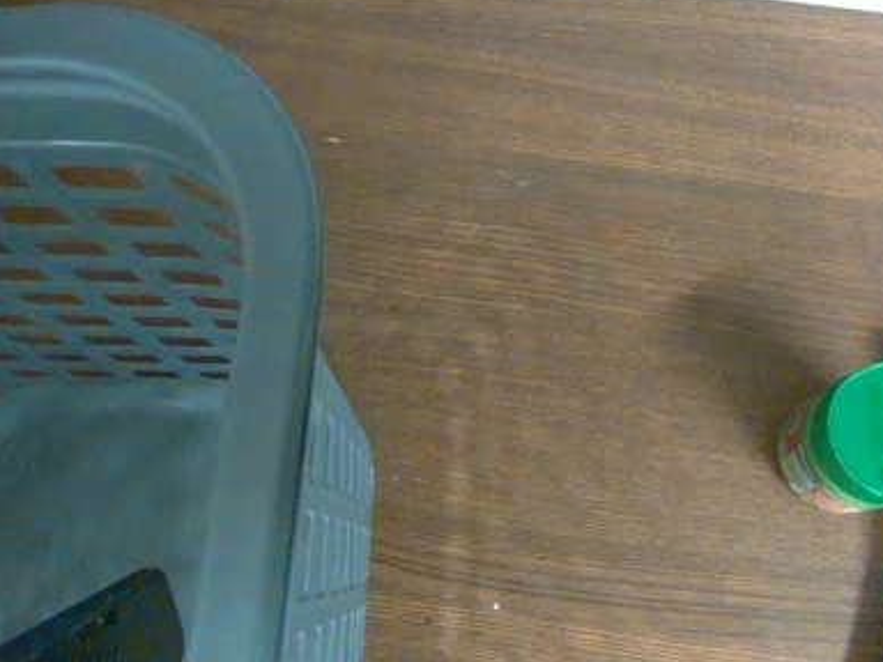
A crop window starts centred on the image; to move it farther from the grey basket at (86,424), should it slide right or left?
right

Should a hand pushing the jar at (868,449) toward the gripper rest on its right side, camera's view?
yes

